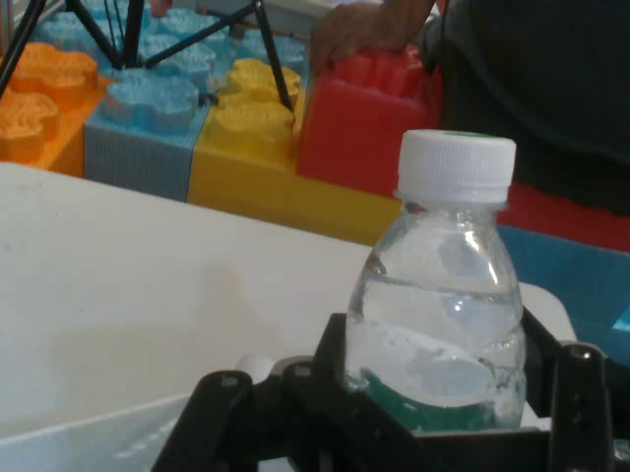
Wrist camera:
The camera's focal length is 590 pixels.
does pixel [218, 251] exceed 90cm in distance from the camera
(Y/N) N
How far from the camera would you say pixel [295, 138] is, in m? 0.900m
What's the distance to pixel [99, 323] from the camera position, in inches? 17.7in
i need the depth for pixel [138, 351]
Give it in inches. 17.3in
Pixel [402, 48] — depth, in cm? 82.2cm
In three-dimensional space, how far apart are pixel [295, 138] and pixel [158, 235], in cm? 40.4cm
